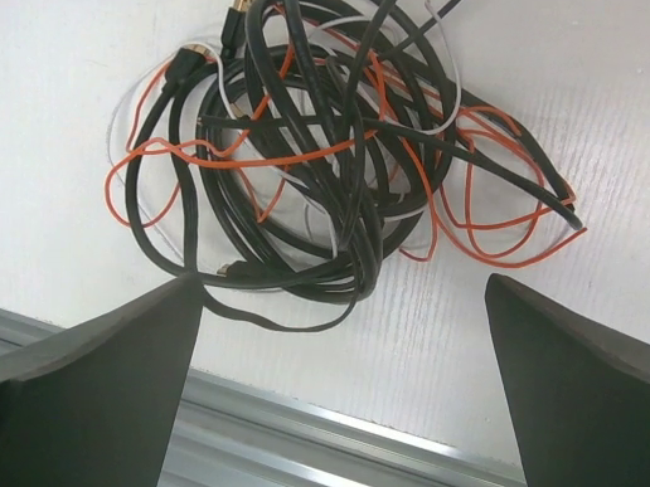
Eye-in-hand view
Operator: Is the separation between point (x=374, y=97) and the camera under 400 mm?
(A) No
(B) Yes
Robot: (B)
Operator: which is nearer, point (x=355, y=248) or point (x=135, y=106)
(A) point (x=355, y=248)
(B) point (x=135, y=106)
Robot: (A)
Operator: What's nearer the camera in this picture, point (x=455, y=288) or point (x=310, y=156)?
(A) point (x=310, y=156)
(B) point (x=455, y=288)
Robot: (A)
Operator: Depth-wise, which is further back, point (x=364, y=286) or point (x=231, y=244)?
(A) point (x=364, y=286)
(B) point (x=231, y=244)
Robot: (B)
Operator: Estimate the real-world distance between point (x=135, y=106) and point (x=374, y=97).
(A) 306 mm
(B) 652 mm
(C) 1388 mm
(D) 144 mm
Robot: (D)
